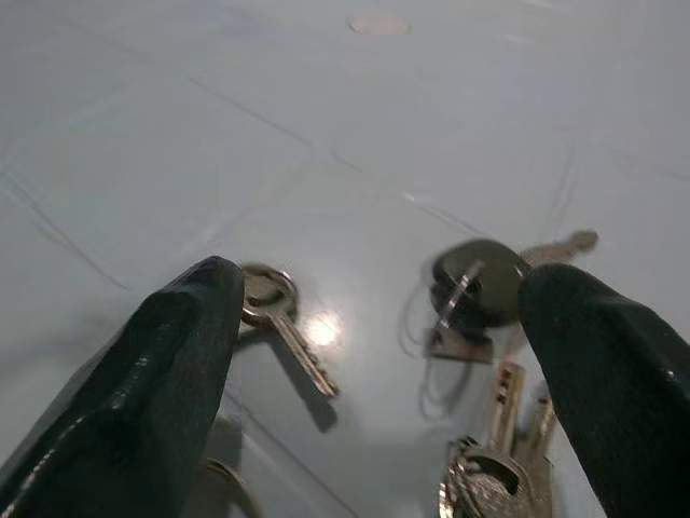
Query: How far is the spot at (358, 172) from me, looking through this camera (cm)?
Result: ~19.5 centimetres
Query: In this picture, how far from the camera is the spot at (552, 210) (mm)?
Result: ~179 millimetres
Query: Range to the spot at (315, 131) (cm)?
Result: ~21.8 centimetres
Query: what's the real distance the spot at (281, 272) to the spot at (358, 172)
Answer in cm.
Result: ~6.9 centimetres
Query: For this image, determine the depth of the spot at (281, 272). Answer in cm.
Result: ~14.8 centimetres
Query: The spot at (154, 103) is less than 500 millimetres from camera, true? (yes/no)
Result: yes
